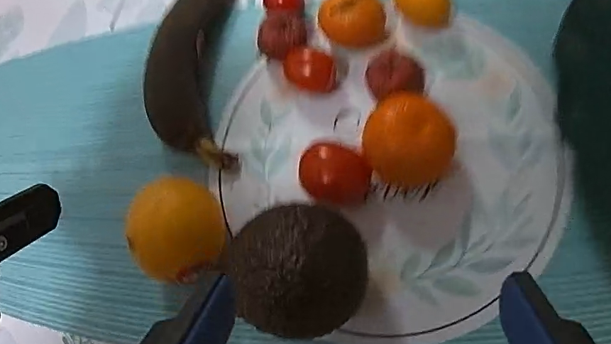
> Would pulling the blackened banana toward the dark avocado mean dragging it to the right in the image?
Yes.
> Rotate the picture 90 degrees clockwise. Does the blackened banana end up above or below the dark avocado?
Above.
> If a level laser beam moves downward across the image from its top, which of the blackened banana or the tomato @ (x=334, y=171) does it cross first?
The blackened banana.
